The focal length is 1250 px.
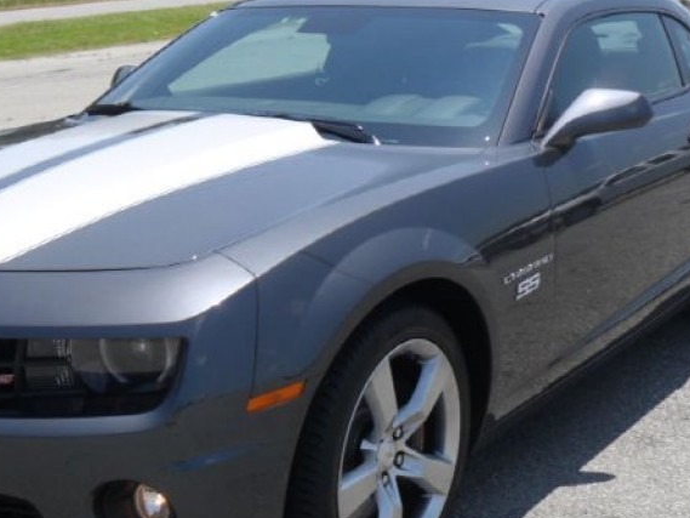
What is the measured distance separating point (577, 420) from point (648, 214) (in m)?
0.74

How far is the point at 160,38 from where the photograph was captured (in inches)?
894

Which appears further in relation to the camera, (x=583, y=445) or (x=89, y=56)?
(x=89, y=56)

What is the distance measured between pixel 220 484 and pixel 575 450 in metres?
1.82

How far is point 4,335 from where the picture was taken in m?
2.50

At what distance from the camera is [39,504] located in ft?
8.29

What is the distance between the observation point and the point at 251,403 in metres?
2.53

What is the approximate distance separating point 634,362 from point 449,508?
1959 mm

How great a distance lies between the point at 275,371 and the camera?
2.57 m

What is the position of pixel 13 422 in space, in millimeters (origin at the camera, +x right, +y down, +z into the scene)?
(-670, 331, 2497)

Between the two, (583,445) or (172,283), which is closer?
(172,283)

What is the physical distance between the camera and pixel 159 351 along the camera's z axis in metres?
2.50

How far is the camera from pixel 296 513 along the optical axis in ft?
8.92

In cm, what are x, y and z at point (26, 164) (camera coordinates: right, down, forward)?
(-87, -26, 340)

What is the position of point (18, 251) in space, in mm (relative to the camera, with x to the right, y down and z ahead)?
(-719, -17, 2738)

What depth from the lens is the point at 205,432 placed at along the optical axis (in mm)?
2494

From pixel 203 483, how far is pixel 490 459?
164cm

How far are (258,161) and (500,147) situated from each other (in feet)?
2.34

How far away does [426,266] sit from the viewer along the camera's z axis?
3.01 meters

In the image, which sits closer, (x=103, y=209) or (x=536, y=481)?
(x=103, y=209)

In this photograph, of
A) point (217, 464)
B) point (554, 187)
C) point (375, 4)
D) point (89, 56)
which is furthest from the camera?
point (89, 56)

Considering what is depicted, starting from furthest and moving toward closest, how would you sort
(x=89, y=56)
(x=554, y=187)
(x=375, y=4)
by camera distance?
(x=89, y=56), (x=375, y=4), (x=554, y=187)

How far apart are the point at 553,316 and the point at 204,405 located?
4.79 ft
